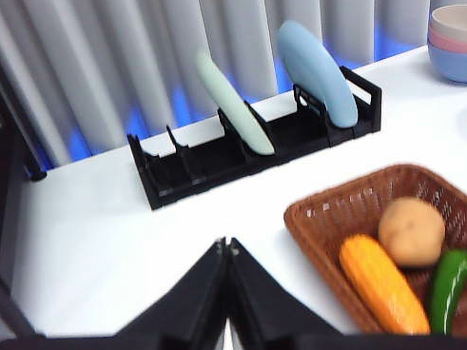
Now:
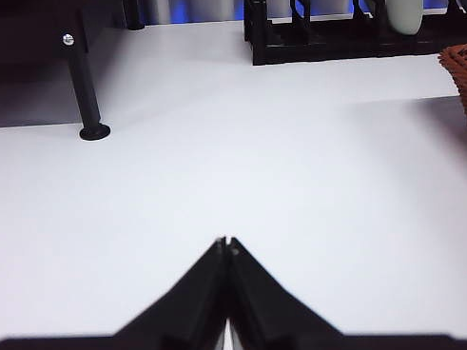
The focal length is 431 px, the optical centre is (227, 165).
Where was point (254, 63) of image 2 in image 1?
[151, 206]
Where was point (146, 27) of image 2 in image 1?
[49, 173]
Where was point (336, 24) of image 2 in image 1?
[214, 144]
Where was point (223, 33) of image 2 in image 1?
[120, 166]
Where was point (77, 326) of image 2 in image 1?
out of view
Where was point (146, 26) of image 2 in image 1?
[48, 171]
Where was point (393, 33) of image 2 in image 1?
[256, 157]
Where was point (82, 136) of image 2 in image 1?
out of view
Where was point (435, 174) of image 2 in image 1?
hidden
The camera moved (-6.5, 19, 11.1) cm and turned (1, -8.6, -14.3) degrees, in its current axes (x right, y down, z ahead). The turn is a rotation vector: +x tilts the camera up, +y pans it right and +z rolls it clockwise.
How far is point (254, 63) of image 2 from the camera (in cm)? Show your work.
Same point in image 1: (151, 206)
Lens distortion: small
With the camera's turn undone = (151, 206) rotated by (-1, 8.6, 14.3) degrees = (207, 201)
Shift in y = 201 - 63 = 138 px
Pixels from centre = 201 - 165 = 36 px
Depth = (focal length * move down - pixels from centre * move ahead) / shift = (431 * 19 - 36 * 11.1) / 138 = (8189 - 399.6) / 138 = 7789.4 / 138 = 56.4 cm
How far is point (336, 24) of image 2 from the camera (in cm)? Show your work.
Same point in image 1: (214, 144)
Lens distortion: small
With the camera's turn undone = (214, 144) rotated by (-1, 8.6, 14.3) degrees = (283, 157)
Shift in y = 157 - 24 = 133 px
Pixels from centre = 157 - 165 = -8 px
Depth = (focal length * move down - pixels from centre * move ahead) / shift = (431 * 19 - (-8) * 11.1) / 133 = (8189 - (-88.8)) / 133 = 8277.8 / 133 = 62.2 cm
